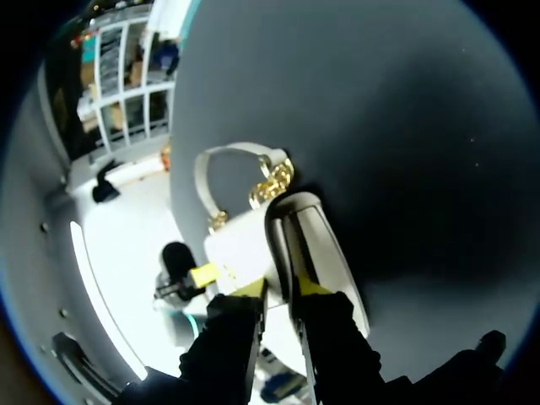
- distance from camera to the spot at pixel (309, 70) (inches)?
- 3.3 inches
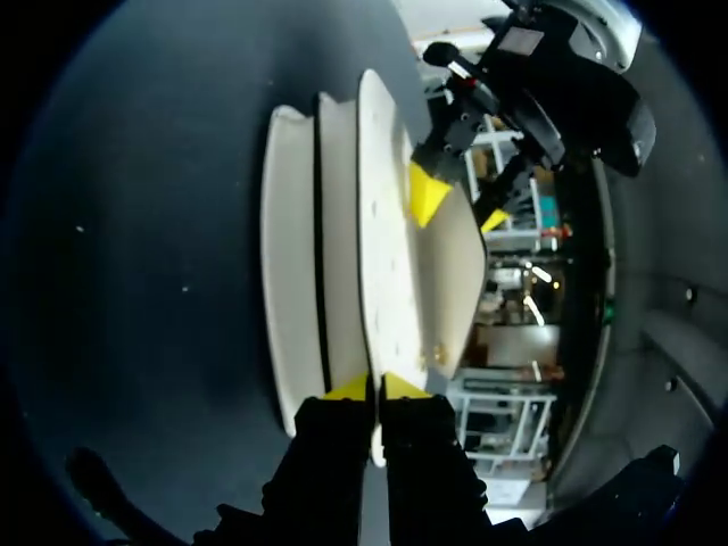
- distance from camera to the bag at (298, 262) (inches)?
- 5.1 inches
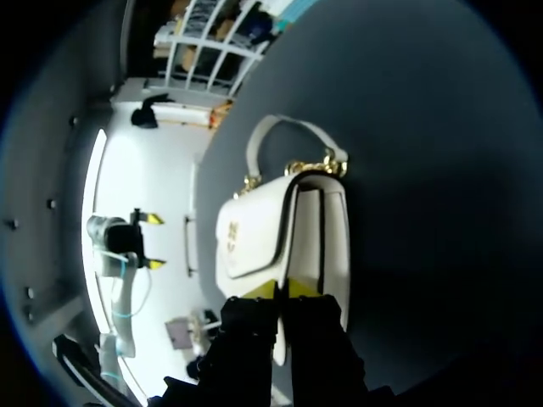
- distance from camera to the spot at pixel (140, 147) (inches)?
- 81.4 inches
